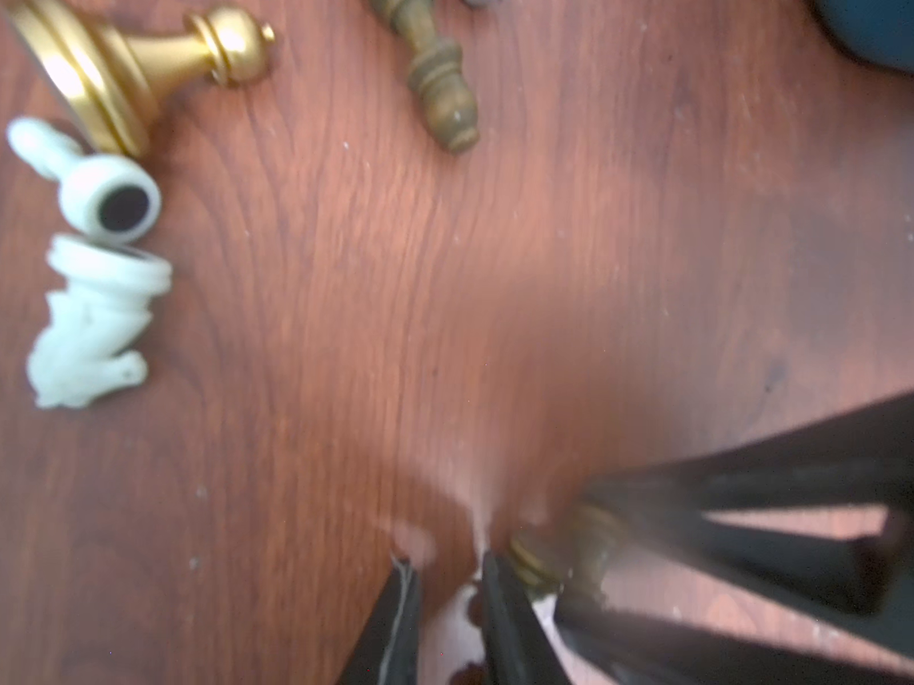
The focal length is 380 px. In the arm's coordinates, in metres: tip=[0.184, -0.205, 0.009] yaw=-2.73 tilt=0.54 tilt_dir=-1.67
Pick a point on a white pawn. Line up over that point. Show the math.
White pawn: pixel (111, 198)
Going straight down, the gripper lands at: (455, 557)
Error right in the picture: about -0.068 m
Error up in the picture: about 0.076 m
Picture right, in the arm's axes = (cos(yaw), sin(yaw)) = (cos(-2.73), sin(-2.73)) = (-0.916, -0.400)
Picture up, in the arm's axes = (-sin(yaw), cos(yaw)) = (0.400, -0.916)
Move = error right * picture right + error up * picture up = -0.068 * (-0.916, -0.400) + 0.076 * (0.400, -0.916) = (0.093, -0.042) m
New position = tip + move = (0.184, -0.205) + (0.093, -0.042) = (0.277, -0.247) m
Length of the move = sqrt(0.093^2 + (-0.042)^2) = 0.102 m
Lined up before moving (within 0.02 m)? 0.102 >= 0.02, so no
